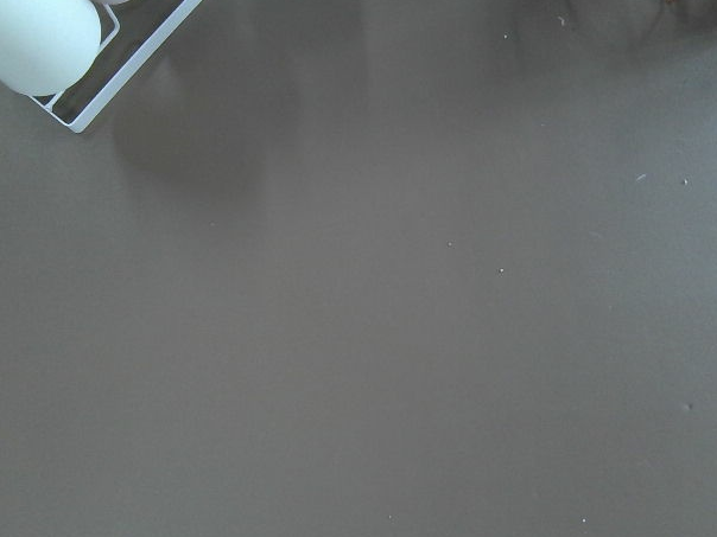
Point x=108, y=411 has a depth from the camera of 40 cm.
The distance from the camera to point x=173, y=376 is 40 cm.
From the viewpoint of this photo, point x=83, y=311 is 41 cm away.
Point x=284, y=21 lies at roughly 44 cm from the camera.
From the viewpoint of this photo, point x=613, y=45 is 43 cm away.
